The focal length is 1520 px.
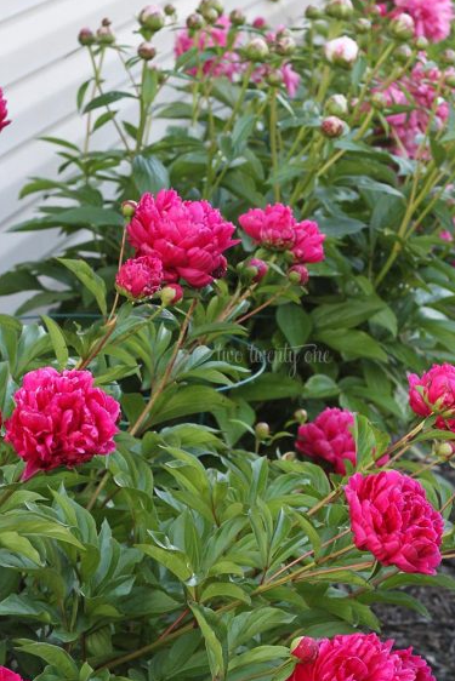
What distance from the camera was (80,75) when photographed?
3.35 meters

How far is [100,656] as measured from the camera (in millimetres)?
1793

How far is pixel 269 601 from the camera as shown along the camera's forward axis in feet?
6.48

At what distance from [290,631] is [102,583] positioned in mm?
339

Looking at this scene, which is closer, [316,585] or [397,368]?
[316,585]

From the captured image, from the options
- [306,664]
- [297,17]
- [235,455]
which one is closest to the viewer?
[306,664]

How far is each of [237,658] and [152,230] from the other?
48cm

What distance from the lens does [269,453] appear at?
306 cm

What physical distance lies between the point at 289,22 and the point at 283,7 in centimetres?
7

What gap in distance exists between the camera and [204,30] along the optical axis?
2957mm

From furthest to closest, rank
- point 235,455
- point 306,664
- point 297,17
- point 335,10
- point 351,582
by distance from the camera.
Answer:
point 297,17, point 335,10, point 235,455, point 351,582, point 306,664

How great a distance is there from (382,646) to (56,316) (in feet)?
4.43

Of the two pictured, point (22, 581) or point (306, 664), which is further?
point (22, 581)

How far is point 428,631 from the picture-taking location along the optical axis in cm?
310

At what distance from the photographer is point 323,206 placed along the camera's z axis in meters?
2.90

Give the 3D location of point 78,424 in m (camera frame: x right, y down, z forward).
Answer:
(-0.14, 0.08, 1.40)

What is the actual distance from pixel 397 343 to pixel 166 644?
4.02 feet

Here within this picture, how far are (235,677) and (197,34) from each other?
168 centimetres

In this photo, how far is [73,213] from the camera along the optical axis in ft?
9.21

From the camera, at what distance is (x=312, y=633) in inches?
77.9

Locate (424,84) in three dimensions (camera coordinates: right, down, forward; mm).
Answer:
(451, -590, 3467)

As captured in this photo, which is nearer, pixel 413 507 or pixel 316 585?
pixel 413 507

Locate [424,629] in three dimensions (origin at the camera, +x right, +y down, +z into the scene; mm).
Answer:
(400, 589, 3114)
